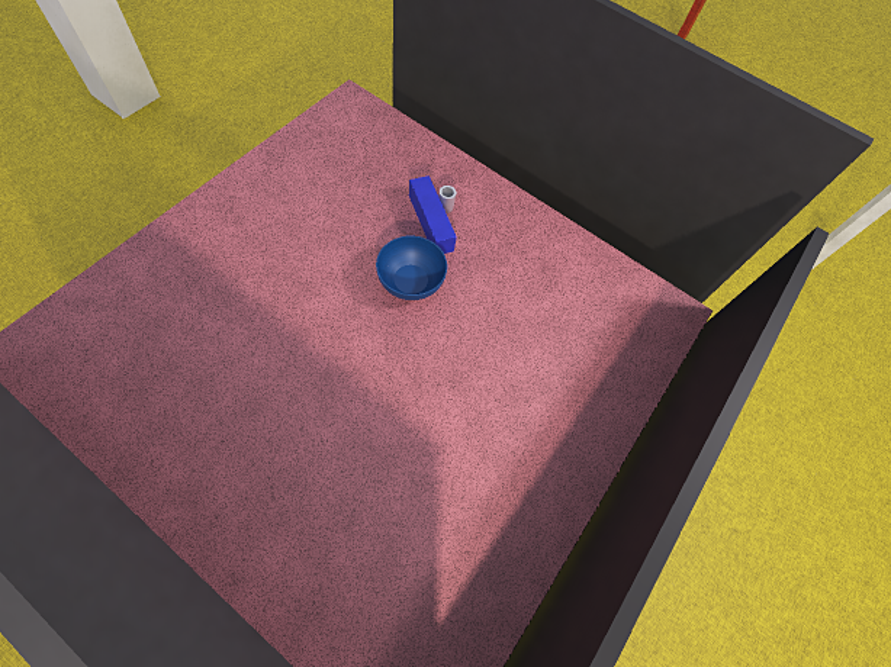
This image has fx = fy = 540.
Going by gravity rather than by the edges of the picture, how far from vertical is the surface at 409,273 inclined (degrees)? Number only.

89

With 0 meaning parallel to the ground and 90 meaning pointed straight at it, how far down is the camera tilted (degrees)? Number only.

64

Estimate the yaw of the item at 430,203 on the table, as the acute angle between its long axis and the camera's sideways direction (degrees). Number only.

70

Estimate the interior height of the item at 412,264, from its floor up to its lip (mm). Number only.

50

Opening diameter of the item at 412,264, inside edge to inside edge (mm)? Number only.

125

